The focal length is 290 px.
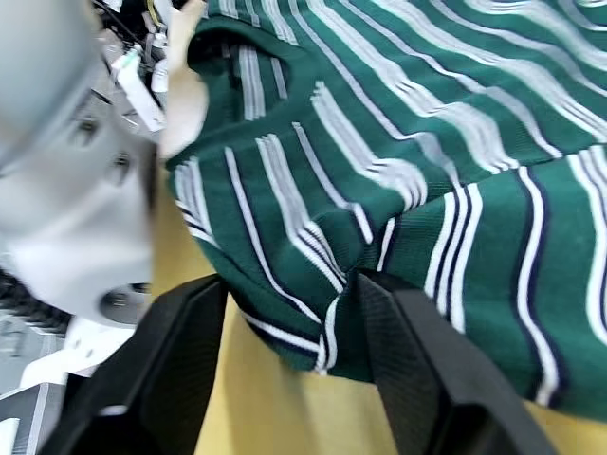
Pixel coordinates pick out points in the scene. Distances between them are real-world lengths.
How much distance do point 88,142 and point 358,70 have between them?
150 mm

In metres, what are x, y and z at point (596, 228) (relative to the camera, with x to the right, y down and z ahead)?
(0.102, -0.005, 0.099)

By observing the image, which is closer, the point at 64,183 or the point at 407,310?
the point at 407,310

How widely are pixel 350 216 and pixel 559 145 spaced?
100 millimetres

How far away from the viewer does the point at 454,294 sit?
0.099 m

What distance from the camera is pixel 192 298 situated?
0.253 feet

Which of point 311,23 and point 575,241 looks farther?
point 311,23

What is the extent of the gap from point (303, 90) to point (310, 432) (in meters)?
0.178

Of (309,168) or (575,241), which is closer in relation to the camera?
(575,241)

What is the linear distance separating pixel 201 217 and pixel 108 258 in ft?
0.188

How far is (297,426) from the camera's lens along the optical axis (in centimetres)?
9.7

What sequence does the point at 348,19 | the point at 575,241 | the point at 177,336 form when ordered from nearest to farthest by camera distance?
the point at 177,336, the point at 575,241, the point at 348,19

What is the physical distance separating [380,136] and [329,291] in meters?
0.081

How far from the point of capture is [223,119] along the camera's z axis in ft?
0.570

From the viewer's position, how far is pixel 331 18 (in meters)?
0.221

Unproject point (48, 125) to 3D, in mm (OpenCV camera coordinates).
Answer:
(-97, -45, 109)

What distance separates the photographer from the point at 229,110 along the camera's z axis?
7.05 inches

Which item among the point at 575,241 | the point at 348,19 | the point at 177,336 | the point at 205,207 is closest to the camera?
the point at 177,336

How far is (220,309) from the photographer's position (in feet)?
0.305

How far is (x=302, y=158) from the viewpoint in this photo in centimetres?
14.2

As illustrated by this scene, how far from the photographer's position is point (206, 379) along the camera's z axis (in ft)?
0.263

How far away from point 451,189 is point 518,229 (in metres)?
0.028

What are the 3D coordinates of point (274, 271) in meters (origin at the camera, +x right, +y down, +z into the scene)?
(-0.010, 0.010, 0.102)
